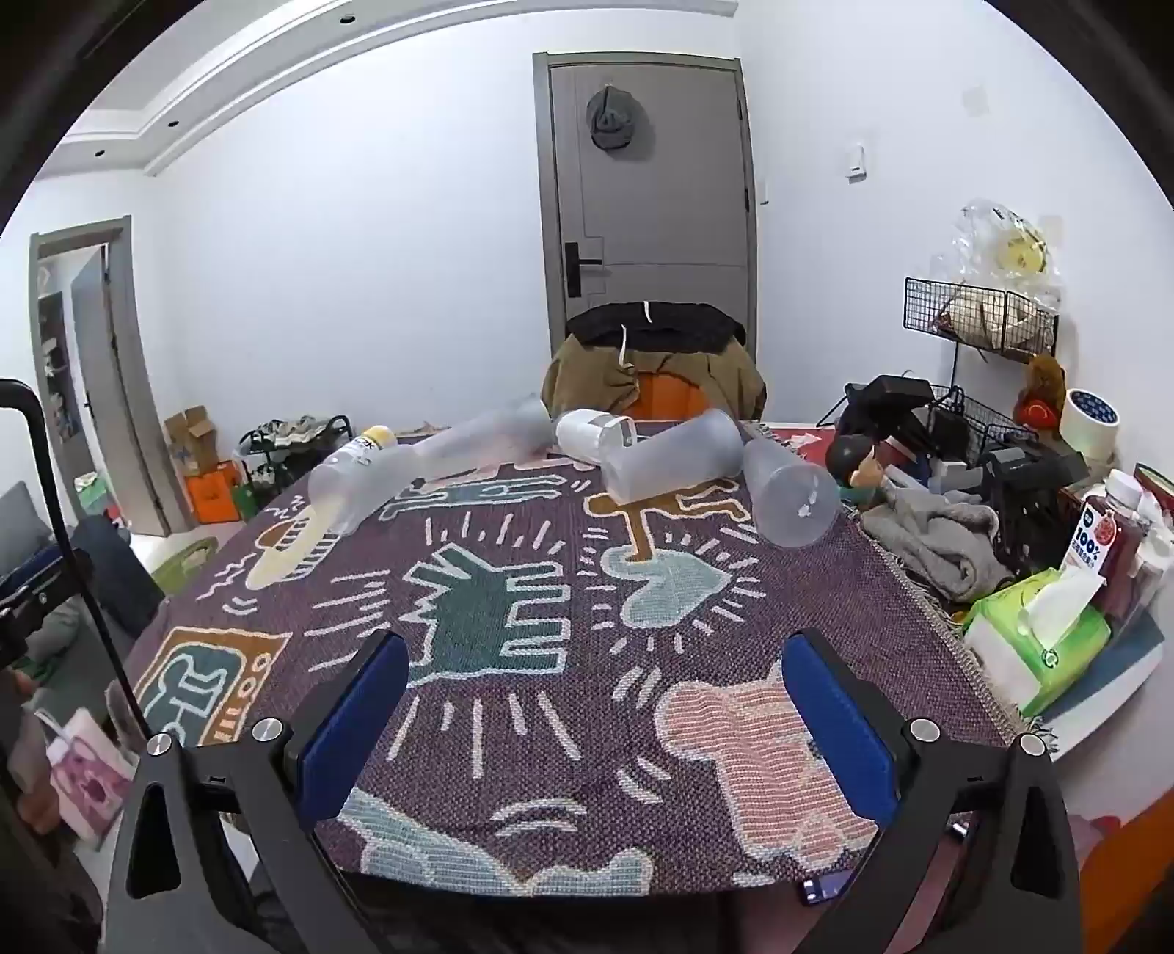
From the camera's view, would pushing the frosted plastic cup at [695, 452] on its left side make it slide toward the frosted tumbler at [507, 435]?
no
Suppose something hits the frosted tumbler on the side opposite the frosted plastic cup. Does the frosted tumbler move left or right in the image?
right
